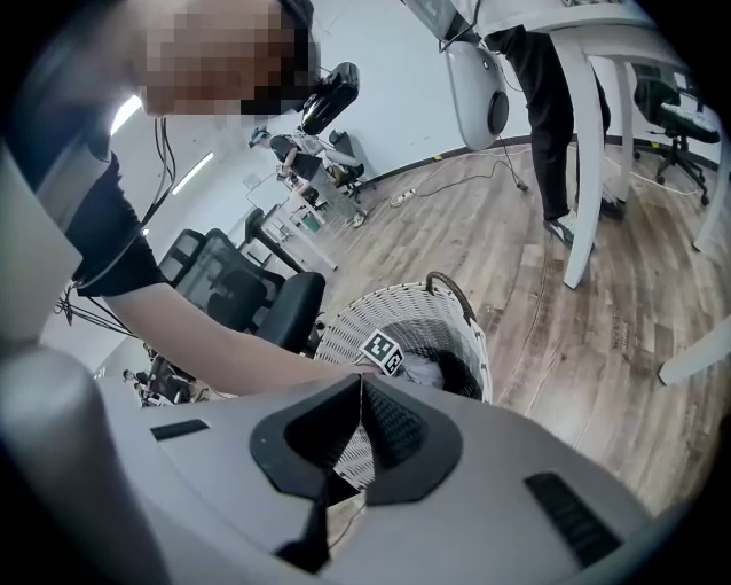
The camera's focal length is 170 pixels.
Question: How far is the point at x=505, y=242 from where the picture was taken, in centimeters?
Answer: Around 69.1 centimeters.

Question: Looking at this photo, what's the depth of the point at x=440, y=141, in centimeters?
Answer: Around 156.1 centimeters.

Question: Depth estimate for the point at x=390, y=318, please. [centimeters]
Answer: Around 49.4 centimeters.

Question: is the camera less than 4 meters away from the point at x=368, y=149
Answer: Yes.

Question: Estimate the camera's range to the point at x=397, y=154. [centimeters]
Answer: Around 206.1 centimeters.

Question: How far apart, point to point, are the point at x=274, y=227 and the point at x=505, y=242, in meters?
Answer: Around 4.849 meters.

